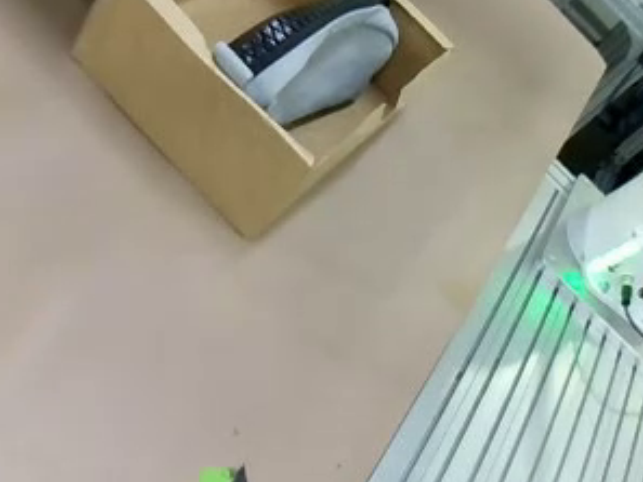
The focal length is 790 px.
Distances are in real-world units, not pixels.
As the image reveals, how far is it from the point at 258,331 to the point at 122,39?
208mm

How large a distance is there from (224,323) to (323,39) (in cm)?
19.5

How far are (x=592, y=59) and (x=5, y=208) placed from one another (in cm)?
82.6

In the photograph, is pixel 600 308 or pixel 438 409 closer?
pixel 438 409

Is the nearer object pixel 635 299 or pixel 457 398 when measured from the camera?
pixel 457 398

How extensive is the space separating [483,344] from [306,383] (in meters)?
0.36

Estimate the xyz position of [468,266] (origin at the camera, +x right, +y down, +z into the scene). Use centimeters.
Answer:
(11.9, 2.1, 62.8)

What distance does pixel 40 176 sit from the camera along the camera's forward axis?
46.1 cm

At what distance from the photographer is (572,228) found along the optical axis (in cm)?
97.2

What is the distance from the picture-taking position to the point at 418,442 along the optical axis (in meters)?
0.70

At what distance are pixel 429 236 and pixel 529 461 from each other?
28.8 centimetres

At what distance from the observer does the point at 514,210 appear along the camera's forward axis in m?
0.71

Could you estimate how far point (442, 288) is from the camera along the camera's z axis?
0.60m

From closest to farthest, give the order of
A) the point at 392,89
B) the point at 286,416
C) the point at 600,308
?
the point at 286,416, the point at 392,89, the point at 600,308

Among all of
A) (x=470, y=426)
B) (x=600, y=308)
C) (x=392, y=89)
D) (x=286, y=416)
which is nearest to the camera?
(x=286, y=416)

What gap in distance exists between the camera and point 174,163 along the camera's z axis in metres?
0.52

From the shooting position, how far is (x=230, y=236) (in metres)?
0.52

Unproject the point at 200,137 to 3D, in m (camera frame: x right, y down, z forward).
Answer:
(-0.079, -0.067, 0.500)

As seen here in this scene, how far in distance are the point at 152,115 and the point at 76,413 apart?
0.21 meters

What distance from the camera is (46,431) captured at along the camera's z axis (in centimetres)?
38.4

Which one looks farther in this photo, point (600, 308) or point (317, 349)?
point (600, 308)

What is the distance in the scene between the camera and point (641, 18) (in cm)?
170.9

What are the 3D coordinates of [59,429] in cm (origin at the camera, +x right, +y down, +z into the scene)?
(-13.8, 9.7, 38.8)
